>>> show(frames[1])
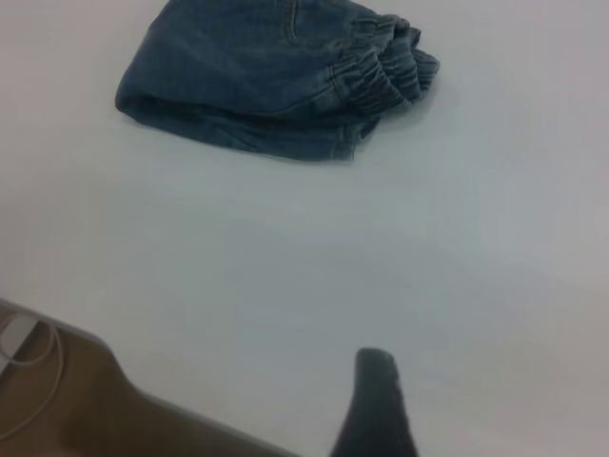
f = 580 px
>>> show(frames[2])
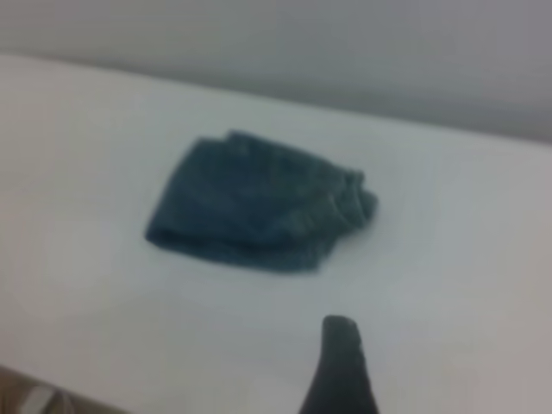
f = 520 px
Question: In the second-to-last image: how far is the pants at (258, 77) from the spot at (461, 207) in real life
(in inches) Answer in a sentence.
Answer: The distance from the spot at (461, 207) to the pants at (258, 77) is 9 inches.

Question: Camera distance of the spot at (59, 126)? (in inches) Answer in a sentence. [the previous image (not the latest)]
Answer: The image puts the spot at (59, 126) at a depth of 23 inches.

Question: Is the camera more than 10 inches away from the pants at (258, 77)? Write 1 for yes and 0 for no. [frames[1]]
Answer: 1

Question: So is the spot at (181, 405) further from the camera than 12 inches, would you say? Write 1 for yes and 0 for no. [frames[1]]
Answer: 1

